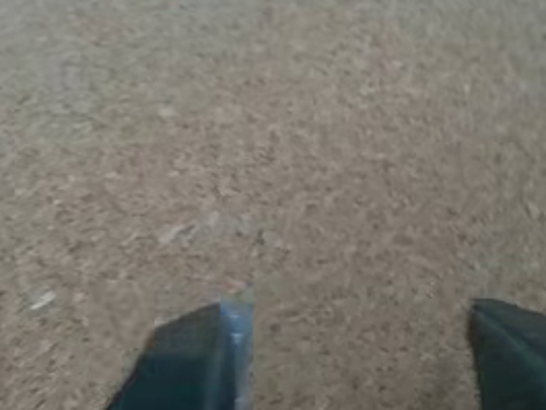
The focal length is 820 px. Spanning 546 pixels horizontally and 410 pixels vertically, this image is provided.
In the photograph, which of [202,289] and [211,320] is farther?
[202,289]

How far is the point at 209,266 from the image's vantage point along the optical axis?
14.3 cm

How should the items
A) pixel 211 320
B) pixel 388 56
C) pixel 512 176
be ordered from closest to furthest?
pixel 211 320 < pixel 512 176 < pixel 388 56

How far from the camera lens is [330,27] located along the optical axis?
19.5cm

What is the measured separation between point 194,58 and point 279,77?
0.069ft

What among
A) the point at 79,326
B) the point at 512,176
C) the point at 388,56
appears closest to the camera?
the point at 79,326

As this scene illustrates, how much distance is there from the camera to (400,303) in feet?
0.442

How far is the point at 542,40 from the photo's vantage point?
18.8 cm

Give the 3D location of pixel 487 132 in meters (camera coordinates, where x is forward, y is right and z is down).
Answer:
(0.165, 0.043, -0.014)

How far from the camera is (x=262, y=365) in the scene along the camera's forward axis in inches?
5.01

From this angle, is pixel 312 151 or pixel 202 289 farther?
pixel 312 151

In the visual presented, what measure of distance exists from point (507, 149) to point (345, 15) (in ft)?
0.194

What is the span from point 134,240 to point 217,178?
21 mm

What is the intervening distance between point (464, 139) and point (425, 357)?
5.4 centimetres

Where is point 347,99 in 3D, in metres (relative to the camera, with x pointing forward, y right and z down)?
(0.175, 0.016, -0.022)

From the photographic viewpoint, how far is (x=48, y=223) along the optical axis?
0.152 m

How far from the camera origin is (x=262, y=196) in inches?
6.10

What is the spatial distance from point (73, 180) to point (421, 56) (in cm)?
8.2

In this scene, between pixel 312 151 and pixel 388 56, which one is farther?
pixel 388 56

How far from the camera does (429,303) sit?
0.135 metres

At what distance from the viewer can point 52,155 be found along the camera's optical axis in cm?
16.7

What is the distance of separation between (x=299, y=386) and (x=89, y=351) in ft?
0.114

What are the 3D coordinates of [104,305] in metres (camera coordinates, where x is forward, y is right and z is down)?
(0.138, -0.029, 0.017)
